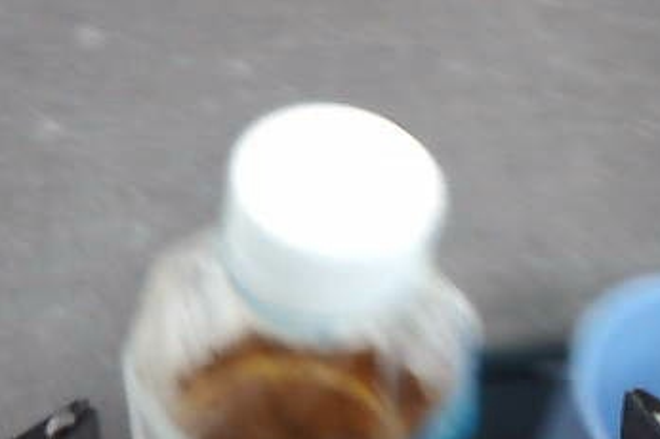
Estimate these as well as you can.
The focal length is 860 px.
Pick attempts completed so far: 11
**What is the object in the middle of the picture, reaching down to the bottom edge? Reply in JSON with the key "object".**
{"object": "bottle"}

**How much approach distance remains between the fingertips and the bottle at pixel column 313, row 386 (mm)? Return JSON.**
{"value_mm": 11}

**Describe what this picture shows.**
A blurry close-up of a clear bottle with a white cap and brown contents, in front of a grey surface, with part of a blue rounded object at the right and dark gripper tips at the bottom corners.

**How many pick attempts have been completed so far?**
11 attempts

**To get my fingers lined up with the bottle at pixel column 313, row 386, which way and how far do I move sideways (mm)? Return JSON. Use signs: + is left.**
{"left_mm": 9}

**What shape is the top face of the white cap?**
Round

